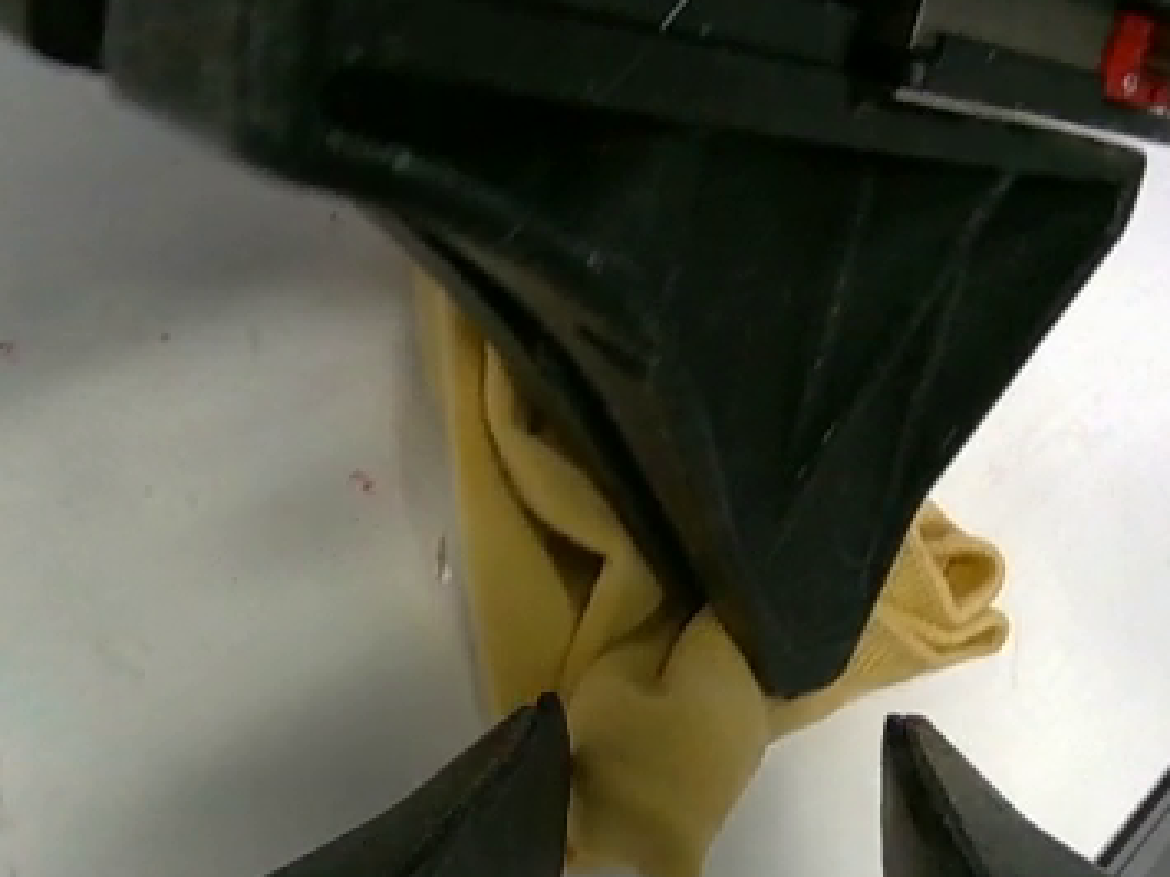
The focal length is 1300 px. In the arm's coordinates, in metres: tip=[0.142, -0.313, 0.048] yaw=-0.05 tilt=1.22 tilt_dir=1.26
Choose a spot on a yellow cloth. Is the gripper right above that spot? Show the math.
Yellow cloth: at (670, 717)
Going straight down, the gripper lands at: (685, 745)
Offset right in the picture ≈ -0.002 m
Offset up in the picture ≈ 0.003 m
Picture right, in the arm's axes = (cos(yaw), sin(yaw)) = (cos(-0.05), sin(-0.05)) = (0.999, -0.050)
Picture up, in the arm's axes = (-sin(yaw), cos(yaw)) = (0.050, 0.999)
Move = offset right × picture right + offset up × picture up = -0.002 × (0.999, -0.050) + 0.003 × (0.050, 0.999) = (-0.002, 0.003) m
New position = tip + move = (0.142, -0.313) + (-0.002, 0.003) = (0.140, -0.310) m
Distance to move = √((-0.002)² + 0.003²) = 0.004 m
Lined up (within 0.02 m)? 0.004 < 0.02, so yes
